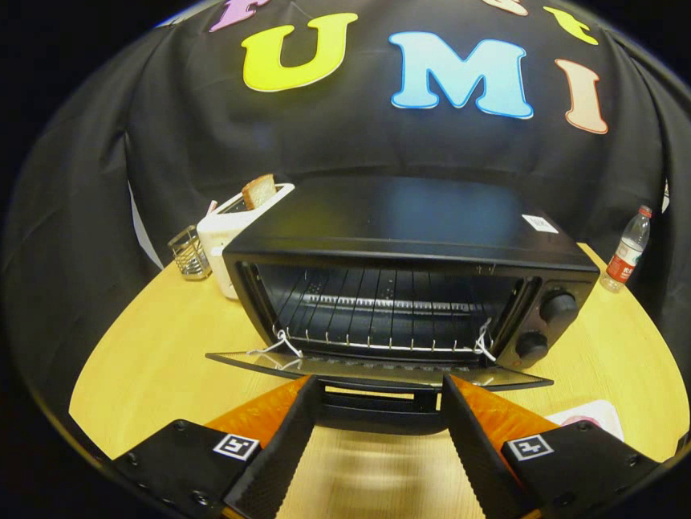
(1) Looking at this photo, what's the depth of the white toaster at (232, 230)?
Solution: 32.5 cm.
(2) Looking at this photo, would you say the point at (310, 457) is nearer to the camera than the point at (572, 333)?
Solution: Yes.
(3) Determine whether the point at (220, 427) or the point at (323, 201) is closer to the camera.
Solution: The point at (220, 427).
(4) Which is at a greater distance from the camera, the point at (330, 132) or the point at (322, 199)?
Solution: The point at (330, 132).
